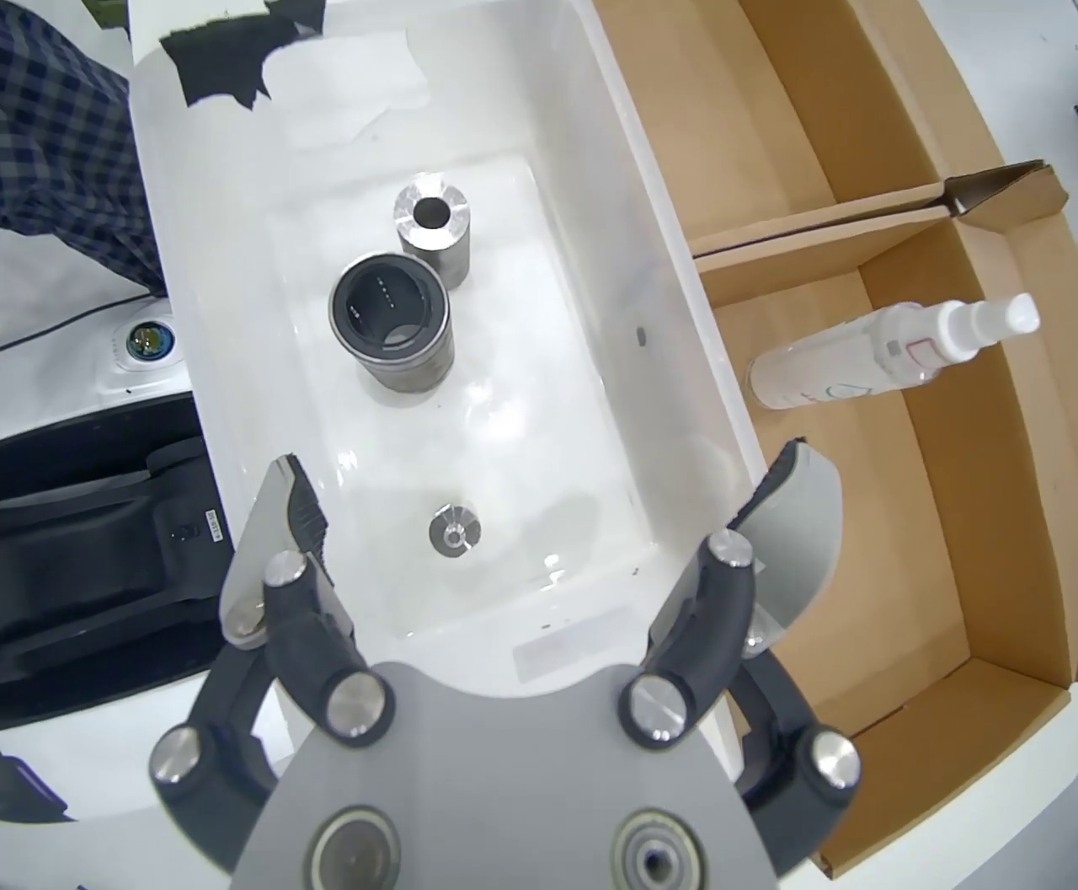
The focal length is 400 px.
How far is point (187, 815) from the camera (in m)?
0.056
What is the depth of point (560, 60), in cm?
18.9
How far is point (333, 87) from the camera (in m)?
0.179
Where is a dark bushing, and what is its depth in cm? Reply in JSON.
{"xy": [392, 325], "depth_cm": 23.5}
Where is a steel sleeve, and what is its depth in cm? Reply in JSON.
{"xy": [434, 224], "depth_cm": 20.4}
